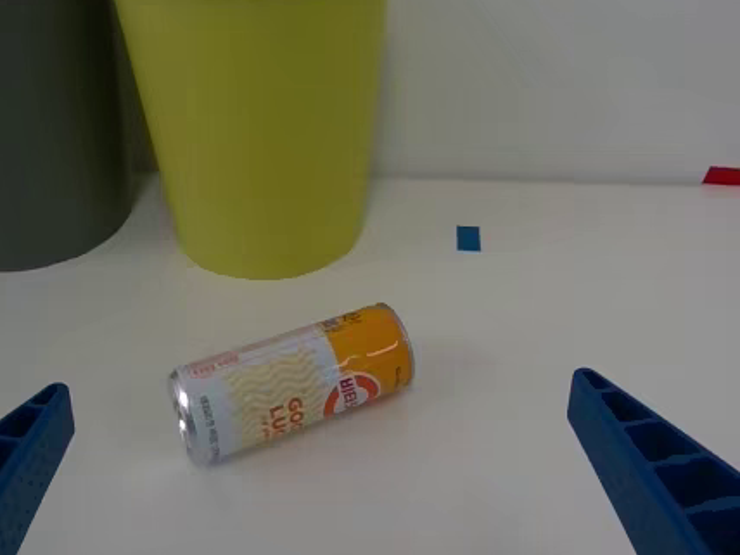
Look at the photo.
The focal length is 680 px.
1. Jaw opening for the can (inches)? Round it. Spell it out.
two inches
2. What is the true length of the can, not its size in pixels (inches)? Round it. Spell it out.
five inches
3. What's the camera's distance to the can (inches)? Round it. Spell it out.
fourteen inches
